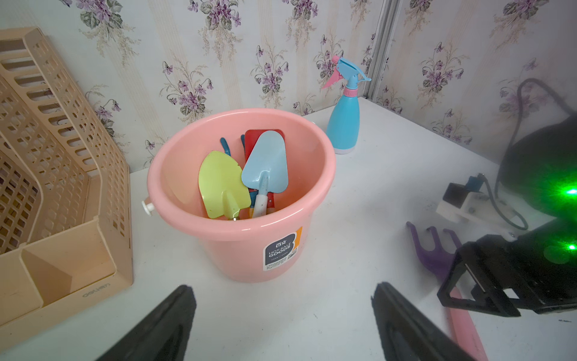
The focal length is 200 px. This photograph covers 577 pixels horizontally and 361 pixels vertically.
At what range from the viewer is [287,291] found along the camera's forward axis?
1.013ft

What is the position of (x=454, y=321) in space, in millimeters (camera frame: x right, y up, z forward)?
(225, -177, 267)

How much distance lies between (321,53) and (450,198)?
21.69 inches

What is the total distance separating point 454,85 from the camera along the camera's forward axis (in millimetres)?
605

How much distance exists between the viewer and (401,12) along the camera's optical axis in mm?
652

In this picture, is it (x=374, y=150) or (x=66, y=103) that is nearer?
(x=66, y=103)

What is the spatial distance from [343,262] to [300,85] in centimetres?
53.3

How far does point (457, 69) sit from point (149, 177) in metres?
0.806

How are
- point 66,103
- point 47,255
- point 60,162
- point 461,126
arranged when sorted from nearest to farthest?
1. point 47,255
2. point 66,103
3. point 60,162
4. point 461,126

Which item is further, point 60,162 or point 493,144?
point 493,144

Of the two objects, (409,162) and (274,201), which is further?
(409,162)

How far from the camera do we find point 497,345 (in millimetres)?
261

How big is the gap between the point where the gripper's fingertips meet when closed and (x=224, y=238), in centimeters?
9.5

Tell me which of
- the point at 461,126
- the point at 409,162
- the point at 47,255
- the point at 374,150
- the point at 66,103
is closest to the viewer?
the point at 47,255

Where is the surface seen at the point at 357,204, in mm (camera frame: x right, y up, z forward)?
(150, -50, 421)

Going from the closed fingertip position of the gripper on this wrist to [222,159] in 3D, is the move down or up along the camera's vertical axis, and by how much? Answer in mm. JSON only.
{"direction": "up", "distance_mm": 78}

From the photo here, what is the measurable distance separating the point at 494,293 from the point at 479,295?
17 millimetres

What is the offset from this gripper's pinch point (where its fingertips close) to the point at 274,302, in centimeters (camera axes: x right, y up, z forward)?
(-1.5, -12.1, 20.3)

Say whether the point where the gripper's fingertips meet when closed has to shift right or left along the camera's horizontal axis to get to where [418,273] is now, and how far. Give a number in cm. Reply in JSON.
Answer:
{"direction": "right", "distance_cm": 21.3}

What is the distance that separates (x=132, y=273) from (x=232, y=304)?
172mm

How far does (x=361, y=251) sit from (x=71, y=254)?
17.69 inches

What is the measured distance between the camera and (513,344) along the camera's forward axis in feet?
0.857

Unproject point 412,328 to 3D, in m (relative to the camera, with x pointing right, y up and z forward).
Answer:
(0.043, -0.047, 0.067)

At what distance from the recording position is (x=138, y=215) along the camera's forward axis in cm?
40.9

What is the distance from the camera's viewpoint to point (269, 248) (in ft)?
0.744

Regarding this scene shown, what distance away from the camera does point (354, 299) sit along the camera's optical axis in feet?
0.983

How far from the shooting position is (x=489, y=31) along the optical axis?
1.677 feet
